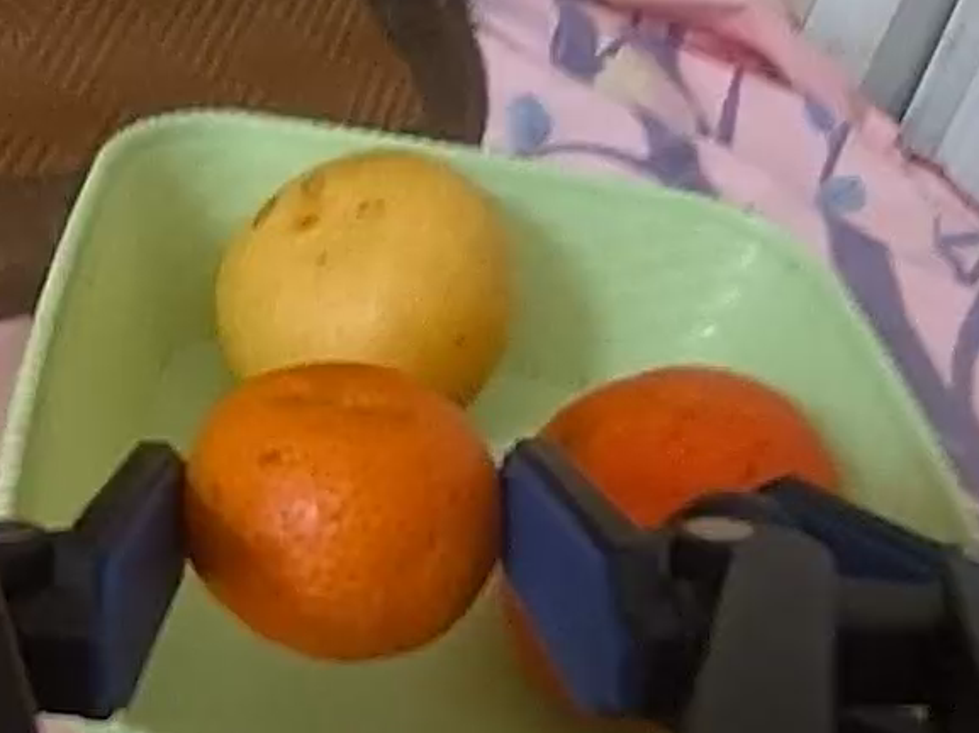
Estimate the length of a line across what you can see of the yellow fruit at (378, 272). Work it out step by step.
True size ≈ 6.0 cm
Opposite edges: (222, 255), (512, 288)
Size in the image = sqrt((512 - 222)^2 + (288 - 255)^2) = 292 px
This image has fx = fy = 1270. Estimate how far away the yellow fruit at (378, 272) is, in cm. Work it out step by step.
Distance from the camera = focal length * true size / size in the image = 1270 * 6.0 / 292 = 26.1 cm
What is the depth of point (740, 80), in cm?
48.2
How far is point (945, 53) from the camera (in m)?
0.543
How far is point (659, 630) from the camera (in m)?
0.105
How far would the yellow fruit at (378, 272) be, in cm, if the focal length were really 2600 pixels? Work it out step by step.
Distance from the camera = focal length * true size / size in the image = 2600 * 6.0 / 292 = 53.4 cm
